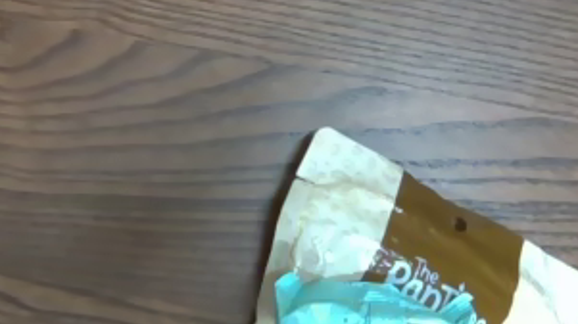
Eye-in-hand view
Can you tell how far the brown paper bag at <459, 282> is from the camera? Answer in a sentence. The distance from the camera to the brown paper bag at <459, 282> is 10.5in.
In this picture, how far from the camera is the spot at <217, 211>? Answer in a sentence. Looking through the camera, the spot at <217, 211> is about 11.6in away.
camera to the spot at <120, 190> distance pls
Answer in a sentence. Seen from the camera, the spot at <120, 190> lies at a depth of 11.5in.
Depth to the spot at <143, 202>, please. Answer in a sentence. From the lens, the spot at <143, 202> is about 11.5in away.
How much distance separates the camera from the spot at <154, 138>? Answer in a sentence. The z-distance from the camera to the spot at <154, 138> is 11.6in.
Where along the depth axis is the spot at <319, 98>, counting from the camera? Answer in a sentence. From the viewpoint of this photo, the spot at <319, 98> is 11.8in away.
